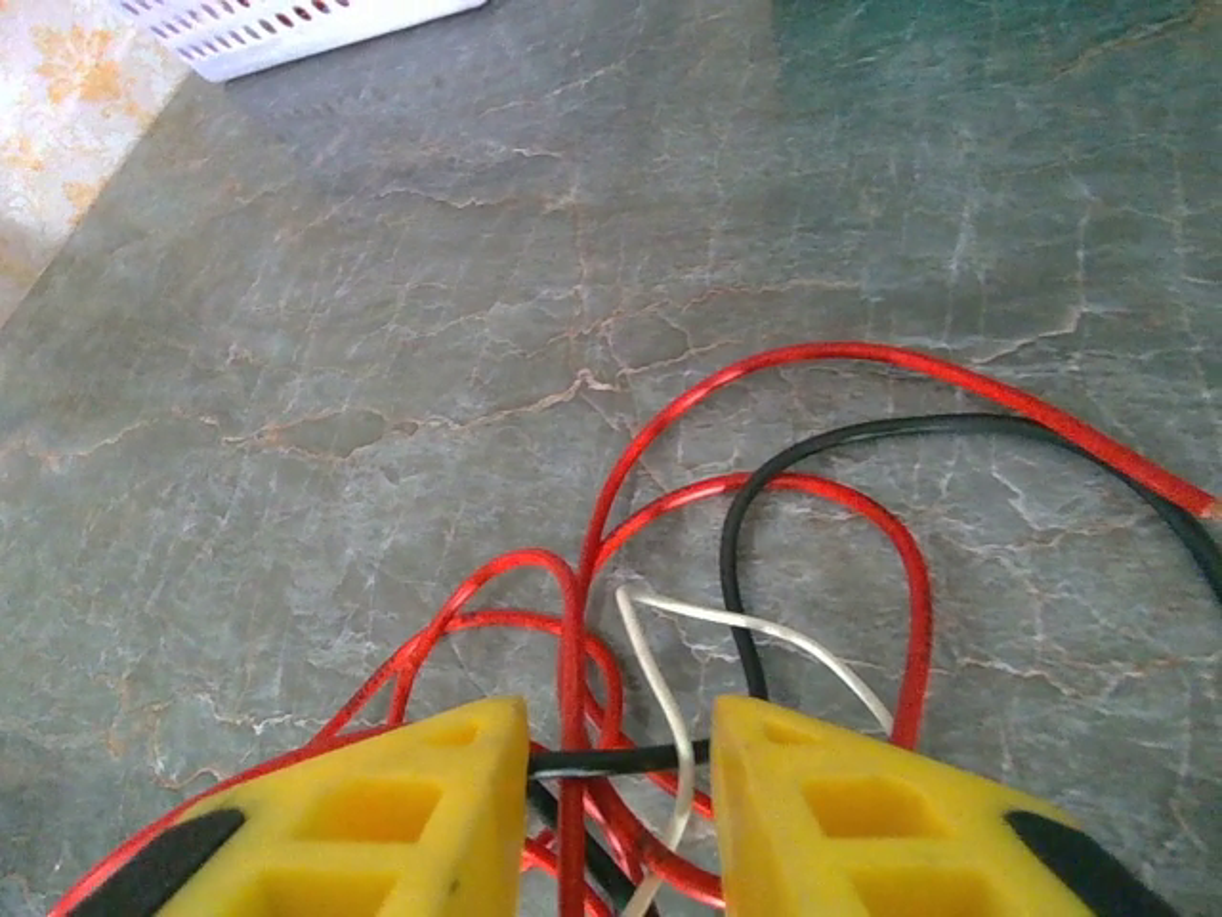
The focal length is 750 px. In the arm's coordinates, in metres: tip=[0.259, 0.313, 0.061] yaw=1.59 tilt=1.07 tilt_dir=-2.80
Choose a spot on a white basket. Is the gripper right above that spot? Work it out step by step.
White basket: pixel (226, 39)
Where the gripper would land: (649, 741)
Offset right in the picture ≈ -0.234 m
Offset up in the picture ≈ 0.356 m
Picture right, in the arm's axes = (cos(yaw), sin(yaw)) = (cos(1.59), sin(1.59)) = (-0.019, 1.000)
Picture up, in the arm's axes = (-sin(yaw), cos(yaw)) = (-1.000, -0.019)
Move = offset right × picture right + offset up × picture up = -0.234 × (-0.019, 1.000) + 0.356 × (-1.000, -0.019) = (-0.352, -0.241) m
Target = tip + move = (0.259, 0.313) + (-0.352, -0.241) = (-0.093, 0.072) m
Distance to move = √((-0.352)² + (-0.241)²) = 0.427 m
Lined up (within 0.02 m)? 0.427 ≥ 0.02, so no
